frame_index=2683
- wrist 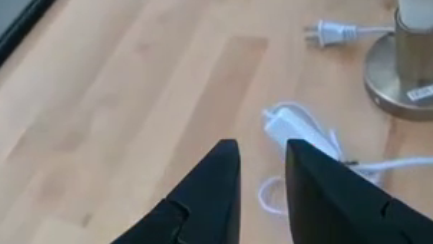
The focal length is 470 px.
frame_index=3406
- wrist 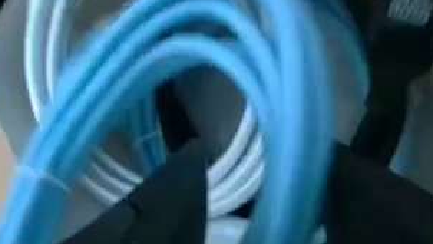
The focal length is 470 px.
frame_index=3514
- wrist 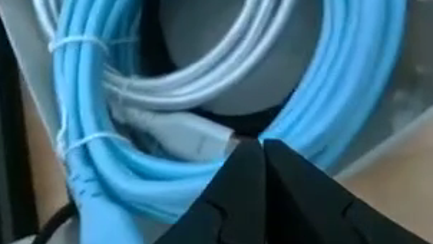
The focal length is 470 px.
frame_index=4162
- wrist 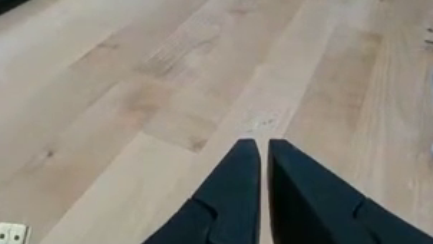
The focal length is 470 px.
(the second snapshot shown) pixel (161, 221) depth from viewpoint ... 7 cm
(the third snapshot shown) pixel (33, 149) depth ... 29 cm
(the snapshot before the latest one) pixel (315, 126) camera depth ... 15 cm
